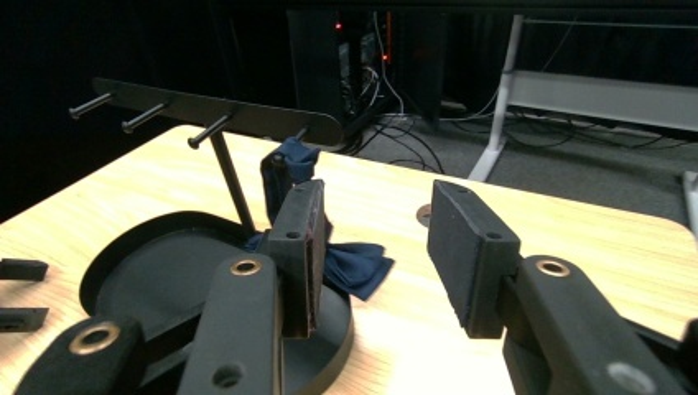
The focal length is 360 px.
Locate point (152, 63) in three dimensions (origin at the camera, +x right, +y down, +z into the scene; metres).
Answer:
(-0.657, -0.449, 1.192)

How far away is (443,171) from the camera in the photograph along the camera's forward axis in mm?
1576

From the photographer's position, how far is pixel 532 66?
1.627 metres

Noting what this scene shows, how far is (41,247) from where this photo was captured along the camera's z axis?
453 millimetres

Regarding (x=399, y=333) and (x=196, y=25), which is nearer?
(x=399, y=333)

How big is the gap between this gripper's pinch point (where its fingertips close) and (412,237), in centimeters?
29.8

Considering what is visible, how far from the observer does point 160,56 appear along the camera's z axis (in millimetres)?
1213

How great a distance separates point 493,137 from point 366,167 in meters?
1.241

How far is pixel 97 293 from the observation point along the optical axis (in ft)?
1.233

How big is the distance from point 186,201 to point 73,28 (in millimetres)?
849

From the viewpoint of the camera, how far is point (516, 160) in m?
1.591

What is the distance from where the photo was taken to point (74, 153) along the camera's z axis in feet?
3.410

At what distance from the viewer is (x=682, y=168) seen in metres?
1.443

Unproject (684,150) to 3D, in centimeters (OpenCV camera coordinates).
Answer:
(145.1, -20.1, 153.8)

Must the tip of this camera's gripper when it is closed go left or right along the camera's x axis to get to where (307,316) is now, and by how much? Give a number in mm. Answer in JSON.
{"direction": "left", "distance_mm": 18}

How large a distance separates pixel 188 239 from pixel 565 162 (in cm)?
161.0

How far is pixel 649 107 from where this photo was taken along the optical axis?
1.256 metres

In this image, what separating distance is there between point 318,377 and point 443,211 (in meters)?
0.213

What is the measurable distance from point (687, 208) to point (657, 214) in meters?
0.109

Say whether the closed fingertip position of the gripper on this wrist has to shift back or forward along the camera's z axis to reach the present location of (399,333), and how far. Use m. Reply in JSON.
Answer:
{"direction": "forward", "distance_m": 0.199}

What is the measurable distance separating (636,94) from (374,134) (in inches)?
42.18

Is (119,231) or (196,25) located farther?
(196,25)

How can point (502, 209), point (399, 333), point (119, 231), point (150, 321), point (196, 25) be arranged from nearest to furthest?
point (399, 333)
point (150, 321)
point (502, 209)
point (119, 231)
point (196, 25)

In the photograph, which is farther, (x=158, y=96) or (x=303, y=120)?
(x=158, y=96)

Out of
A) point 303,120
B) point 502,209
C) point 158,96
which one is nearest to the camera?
point 303,120

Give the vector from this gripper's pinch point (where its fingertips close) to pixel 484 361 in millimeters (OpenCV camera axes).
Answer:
(100, 125, 172)

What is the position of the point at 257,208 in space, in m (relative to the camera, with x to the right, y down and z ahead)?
(-0.120, 0.015, 0.475)
